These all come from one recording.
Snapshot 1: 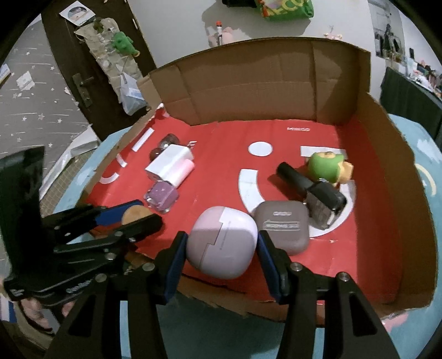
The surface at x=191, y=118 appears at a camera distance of 307 mm.
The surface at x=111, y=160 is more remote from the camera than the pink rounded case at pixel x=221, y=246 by 115 mm.
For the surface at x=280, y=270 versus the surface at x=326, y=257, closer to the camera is the surface at x=280, y=270.
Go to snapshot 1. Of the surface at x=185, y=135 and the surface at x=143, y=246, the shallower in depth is the surface at x=143, y=246.
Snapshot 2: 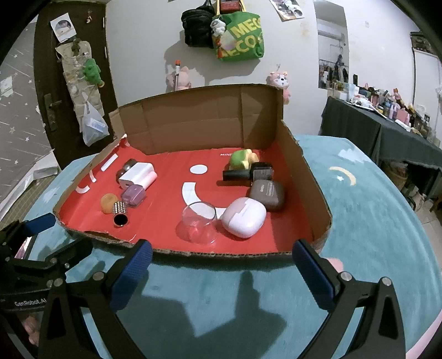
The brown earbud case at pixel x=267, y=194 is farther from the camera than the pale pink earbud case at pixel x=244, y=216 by 34 mm.
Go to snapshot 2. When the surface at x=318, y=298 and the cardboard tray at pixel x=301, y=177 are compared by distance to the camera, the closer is the surface at x=318, y=298.
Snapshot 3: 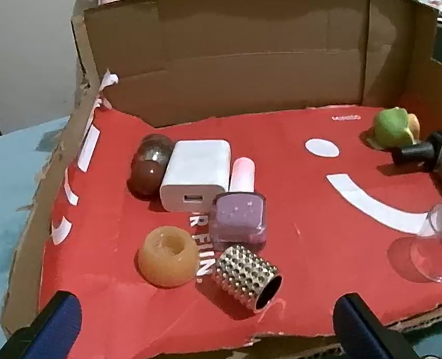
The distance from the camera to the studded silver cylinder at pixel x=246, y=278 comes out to 153 mm.
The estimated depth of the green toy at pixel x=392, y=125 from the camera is 267 mm.
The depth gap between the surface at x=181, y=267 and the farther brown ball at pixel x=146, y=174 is 55 mm.
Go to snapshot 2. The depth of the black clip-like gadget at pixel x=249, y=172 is 250 mm.
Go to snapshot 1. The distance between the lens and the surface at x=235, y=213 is 116 mm.
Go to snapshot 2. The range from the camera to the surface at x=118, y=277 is 60 mm.
